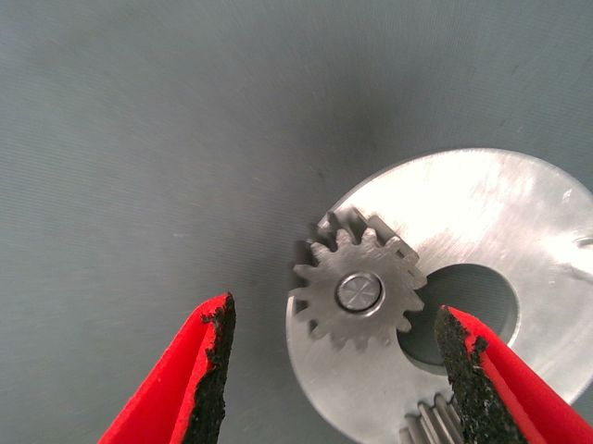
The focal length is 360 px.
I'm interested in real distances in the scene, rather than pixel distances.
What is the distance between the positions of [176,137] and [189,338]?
0.253 ft

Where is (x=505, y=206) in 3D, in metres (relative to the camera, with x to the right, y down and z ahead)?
(0.074, -0.007, 0.130)

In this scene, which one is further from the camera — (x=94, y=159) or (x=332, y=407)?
(x=332, y=407)

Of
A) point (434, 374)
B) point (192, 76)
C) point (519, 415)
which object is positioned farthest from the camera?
point (434, 374)

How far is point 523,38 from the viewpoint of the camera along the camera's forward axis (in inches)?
4.87

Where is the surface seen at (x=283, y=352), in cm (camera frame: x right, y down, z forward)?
(-0.8, 5.2, 14.8)

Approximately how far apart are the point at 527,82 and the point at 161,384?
14.7 cm

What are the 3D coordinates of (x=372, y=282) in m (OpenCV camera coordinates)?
(0.025, 0.020, 0.128)

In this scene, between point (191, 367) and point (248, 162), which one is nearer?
point (191, 367)

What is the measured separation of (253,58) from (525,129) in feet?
0.333

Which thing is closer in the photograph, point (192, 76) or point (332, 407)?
point (192, 76)

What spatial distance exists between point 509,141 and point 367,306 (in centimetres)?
8.0

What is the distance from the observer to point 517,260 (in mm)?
135

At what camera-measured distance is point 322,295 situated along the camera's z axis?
129mm

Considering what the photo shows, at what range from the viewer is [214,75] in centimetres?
12.2

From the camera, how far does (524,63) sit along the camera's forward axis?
126mm

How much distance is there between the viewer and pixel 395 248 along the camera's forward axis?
124 mm

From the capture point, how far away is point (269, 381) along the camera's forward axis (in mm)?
151

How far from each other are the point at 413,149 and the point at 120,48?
106 millimetres

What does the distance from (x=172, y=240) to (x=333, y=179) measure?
2.52 inches

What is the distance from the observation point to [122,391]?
14.9 cm

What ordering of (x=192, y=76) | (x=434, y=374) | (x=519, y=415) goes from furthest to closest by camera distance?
1. (x=434, y=374)
2. (x=192, y=76)
3. (x=519, y=415)

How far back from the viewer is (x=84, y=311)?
14.0 cm
